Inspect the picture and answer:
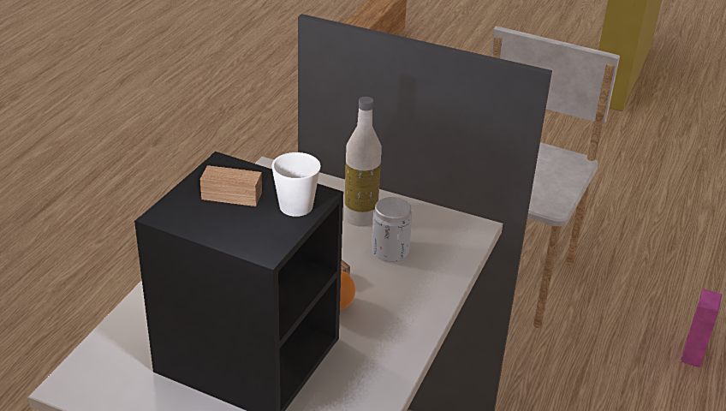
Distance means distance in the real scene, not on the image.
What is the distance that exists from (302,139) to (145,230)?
3.438ft

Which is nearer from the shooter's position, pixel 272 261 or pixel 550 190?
pixel 272 261

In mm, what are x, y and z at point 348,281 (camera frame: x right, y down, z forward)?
(-29, 149, 1925)

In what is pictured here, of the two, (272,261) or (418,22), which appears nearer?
(272,261)

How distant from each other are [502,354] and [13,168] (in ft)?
7.438

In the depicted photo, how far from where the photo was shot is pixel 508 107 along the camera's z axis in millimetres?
2302

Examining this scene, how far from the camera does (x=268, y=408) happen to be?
170.2 cm

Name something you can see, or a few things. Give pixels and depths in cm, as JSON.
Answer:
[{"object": "bottle", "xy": [362, 169], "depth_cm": 209.4}, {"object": "jar", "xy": [391, 229], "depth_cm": 203.0}]

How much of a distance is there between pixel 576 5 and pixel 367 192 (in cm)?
371.3

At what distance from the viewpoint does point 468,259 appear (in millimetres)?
2103

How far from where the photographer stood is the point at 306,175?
164.3 centimetres

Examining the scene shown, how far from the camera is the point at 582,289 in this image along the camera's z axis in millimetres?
3497

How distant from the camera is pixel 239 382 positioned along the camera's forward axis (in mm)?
1701

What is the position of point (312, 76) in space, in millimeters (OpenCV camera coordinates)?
(-129, -326, 2484)

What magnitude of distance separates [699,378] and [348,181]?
1.635 meters

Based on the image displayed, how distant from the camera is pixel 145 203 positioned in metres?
3.819

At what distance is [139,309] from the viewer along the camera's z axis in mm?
1938
